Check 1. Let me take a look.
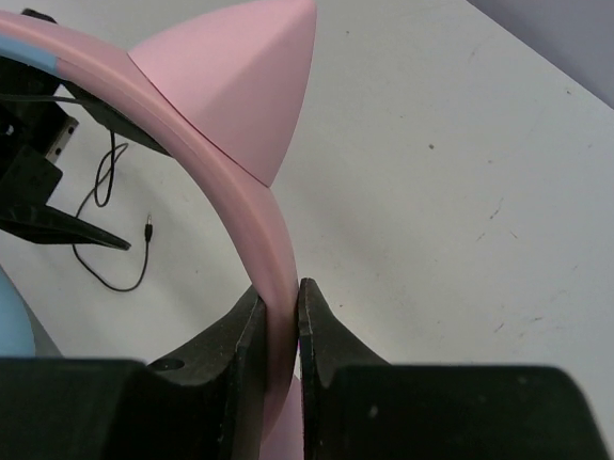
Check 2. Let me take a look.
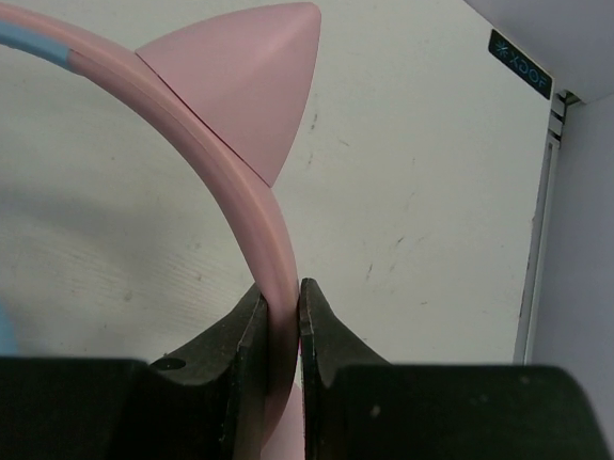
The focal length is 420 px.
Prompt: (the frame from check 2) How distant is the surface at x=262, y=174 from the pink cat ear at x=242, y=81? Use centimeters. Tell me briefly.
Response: 2.5 centimetres or so.

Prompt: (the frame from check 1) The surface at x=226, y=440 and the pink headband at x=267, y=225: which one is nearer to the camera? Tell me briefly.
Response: Going with the surface at x=226, y=440.

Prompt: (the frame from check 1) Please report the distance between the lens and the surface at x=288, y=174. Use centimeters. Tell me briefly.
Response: Approximately 51.5 centimetres.

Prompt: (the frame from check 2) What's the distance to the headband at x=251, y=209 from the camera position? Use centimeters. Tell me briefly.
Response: Approximately 10.9 centimetres.

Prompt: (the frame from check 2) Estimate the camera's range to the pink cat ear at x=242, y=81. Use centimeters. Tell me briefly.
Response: About 10.8 centimetres.

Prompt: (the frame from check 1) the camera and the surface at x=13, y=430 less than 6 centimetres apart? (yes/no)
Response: yes

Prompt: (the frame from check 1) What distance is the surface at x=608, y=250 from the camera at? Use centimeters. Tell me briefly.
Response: Estimated at 47.9 centimetres.

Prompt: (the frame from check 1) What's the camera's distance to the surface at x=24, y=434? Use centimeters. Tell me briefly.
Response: Depth: 3.0 centimetres.

